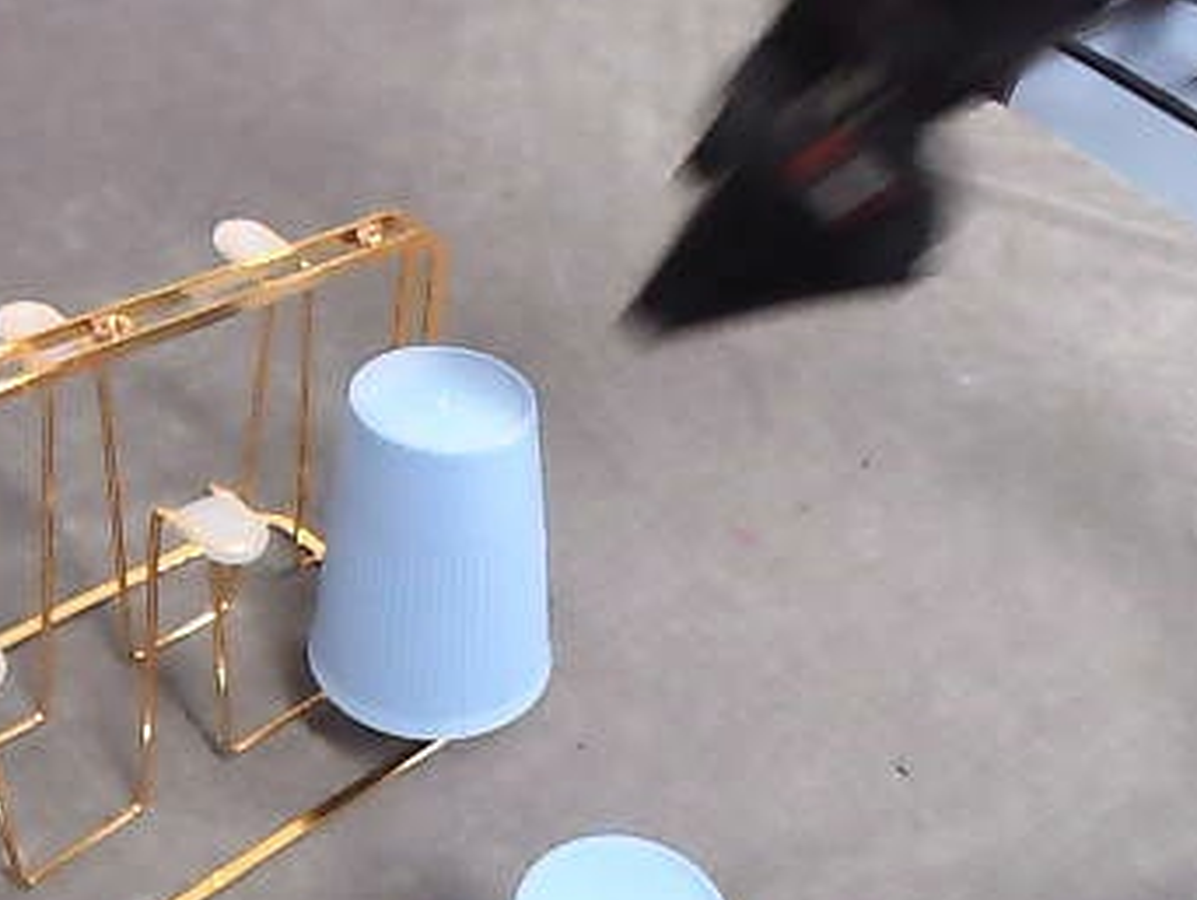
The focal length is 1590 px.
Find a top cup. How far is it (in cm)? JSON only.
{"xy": [432, 632], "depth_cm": 51.3}
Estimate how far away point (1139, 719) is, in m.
0.692
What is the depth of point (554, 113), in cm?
91.3
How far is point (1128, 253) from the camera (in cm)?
97.0
